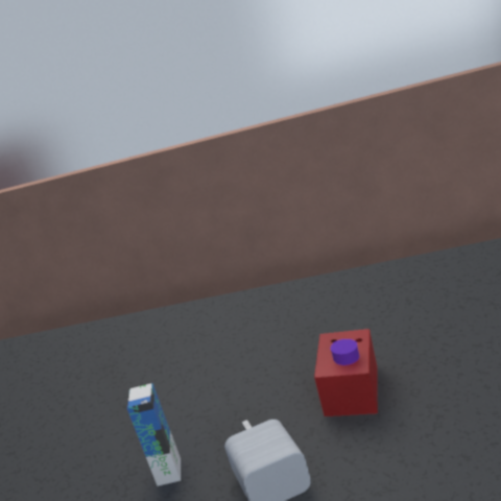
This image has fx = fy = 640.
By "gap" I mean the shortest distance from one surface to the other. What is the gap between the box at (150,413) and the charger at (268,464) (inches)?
1.7
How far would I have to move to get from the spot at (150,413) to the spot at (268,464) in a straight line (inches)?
3.6
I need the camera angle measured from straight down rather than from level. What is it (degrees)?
67
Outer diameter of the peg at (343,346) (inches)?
0.8
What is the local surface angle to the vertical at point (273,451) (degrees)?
90
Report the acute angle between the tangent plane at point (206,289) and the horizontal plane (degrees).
90
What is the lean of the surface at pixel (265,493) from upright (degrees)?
0
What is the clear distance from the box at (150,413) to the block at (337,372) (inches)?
4.6
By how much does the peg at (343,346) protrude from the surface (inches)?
0.4
